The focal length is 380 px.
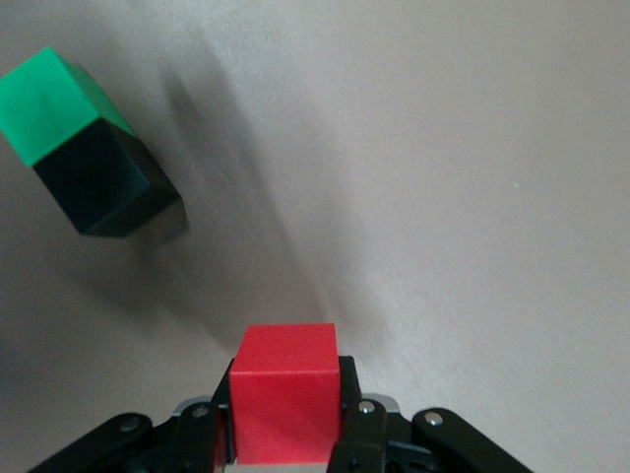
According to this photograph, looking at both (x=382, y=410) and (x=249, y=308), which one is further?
(x=249, y=308)

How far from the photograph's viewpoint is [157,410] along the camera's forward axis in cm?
18.3

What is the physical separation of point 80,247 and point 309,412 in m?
0.14

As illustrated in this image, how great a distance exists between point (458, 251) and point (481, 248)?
0.01m

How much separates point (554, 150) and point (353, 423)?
0.541 ft

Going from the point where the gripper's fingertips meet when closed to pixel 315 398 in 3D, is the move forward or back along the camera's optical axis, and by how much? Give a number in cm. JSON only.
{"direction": "back", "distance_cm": 4.6}

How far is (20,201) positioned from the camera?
18.3 centimetres

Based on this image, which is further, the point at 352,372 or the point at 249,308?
the point at 249,308

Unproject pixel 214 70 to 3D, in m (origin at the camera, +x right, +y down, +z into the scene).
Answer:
(-0.050, -0.082, 0.185)

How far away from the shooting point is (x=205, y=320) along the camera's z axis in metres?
0.18

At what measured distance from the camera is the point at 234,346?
18.4cm

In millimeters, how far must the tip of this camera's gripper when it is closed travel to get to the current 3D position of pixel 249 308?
39

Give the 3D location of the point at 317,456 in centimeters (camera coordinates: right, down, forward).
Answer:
(0.0, 7.0, 12.1)

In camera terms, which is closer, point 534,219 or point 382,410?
point 382,410

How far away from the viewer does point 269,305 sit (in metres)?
0.18

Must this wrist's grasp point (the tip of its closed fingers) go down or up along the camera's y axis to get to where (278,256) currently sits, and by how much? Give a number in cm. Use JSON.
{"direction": "up", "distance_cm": 5.1}

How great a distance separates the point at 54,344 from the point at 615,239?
0.28 meters

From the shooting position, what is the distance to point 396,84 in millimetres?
186

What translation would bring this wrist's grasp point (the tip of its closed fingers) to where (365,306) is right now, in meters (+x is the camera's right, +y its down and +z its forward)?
(0.034, -0.026, 0.021)

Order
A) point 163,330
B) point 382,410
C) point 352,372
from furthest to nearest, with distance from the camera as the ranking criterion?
point 163,330 > point 352,372 > point 382,410

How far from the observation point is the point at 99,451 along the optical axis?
0.317 feet

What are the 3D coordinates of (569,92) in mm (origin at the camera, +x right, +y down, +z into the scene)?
(125, -73, 188)

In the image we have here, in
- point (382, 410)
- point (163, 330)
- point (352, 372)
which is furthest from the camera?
point (163, 330)

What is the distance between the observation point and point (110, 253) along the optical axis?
0.600 ft

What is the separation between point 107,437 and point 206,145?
0.13m

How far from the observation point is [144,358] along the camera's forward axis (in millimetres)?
183

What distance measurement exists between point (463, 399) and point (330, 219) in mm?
110
